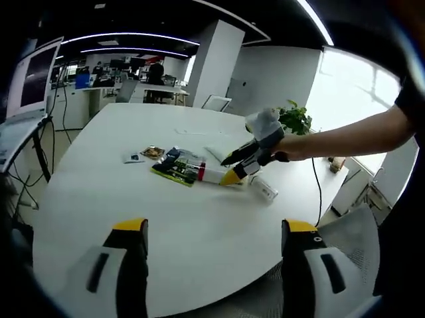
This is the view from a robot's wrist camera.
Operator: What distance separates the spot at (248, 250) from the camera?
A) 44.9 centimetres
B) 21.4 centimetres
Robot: B
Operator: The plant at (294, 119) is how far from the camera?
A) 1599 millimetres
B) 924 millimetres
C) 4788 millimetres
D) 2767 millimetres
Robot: B
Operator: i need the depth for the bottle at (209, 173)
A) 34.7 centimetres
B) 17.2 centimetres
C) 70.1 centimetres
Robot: A
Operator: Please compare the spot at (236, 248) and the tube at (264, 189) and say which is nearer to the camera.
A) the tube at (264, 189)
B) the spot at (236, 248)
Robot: B
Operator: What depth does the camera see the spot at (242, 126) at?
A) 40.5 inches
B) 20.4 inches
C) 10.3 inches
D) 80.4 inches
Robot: A
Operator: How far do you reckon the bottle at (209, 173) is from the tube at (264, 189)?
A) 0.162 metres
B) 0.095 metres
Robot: A
